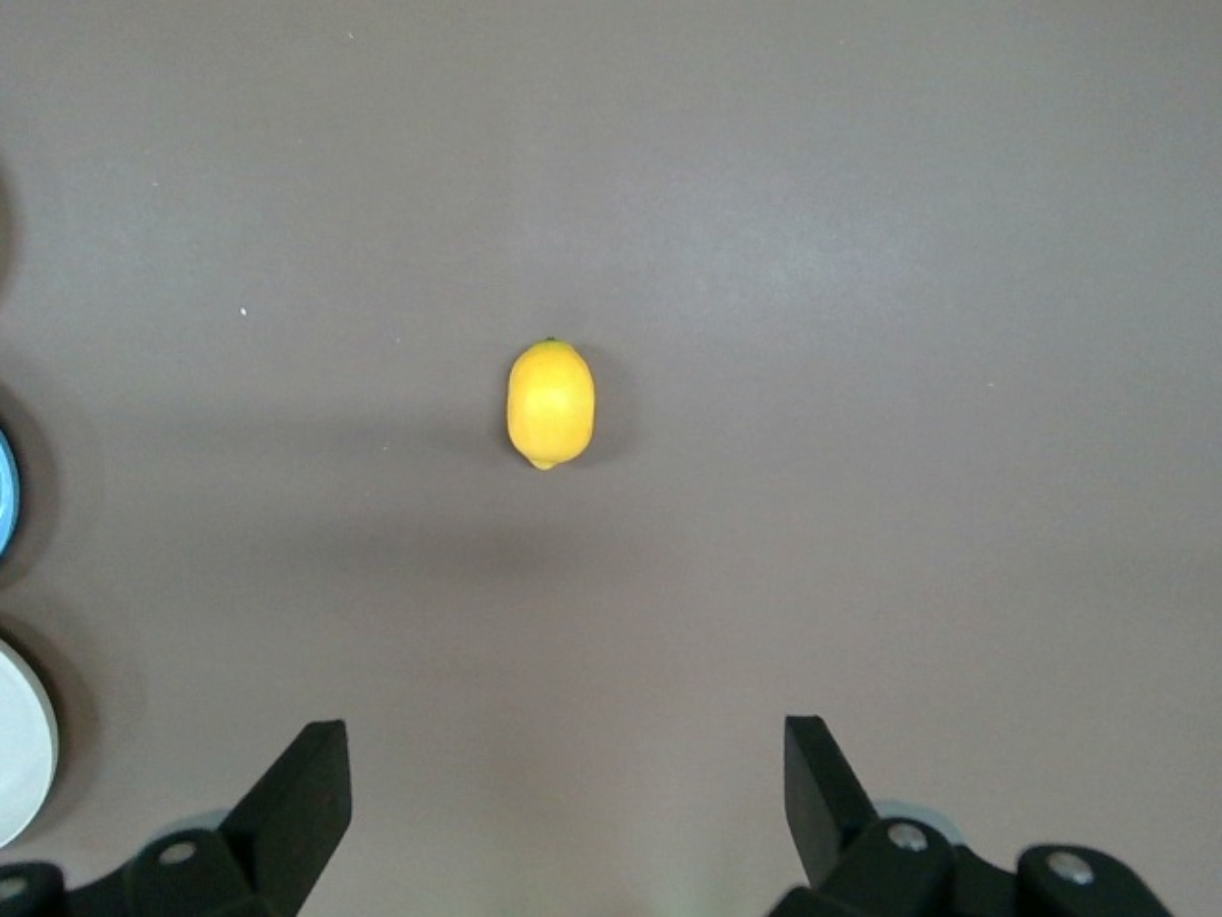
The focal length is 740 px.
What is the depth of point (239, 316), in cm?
55.6
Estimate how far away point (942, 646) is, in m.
0.590
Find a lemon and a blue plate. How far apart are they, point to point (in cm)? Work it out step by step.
Lemon: at (548, 409), depth ≈ 50.8 cm
Blue plate: at (10, 488), depth ≈ 54.2 cm
Difference across the image ≈ 40.6 cm
Depth difference = 54.2 - 50.8 = 3.4 cm
Straight-line distance = sqrt(difference across the image^2 + depth difference^2) = sqrt(40.6^2 + 3.4^2) = 40.7 cm
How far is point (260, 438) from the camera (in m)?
0.573
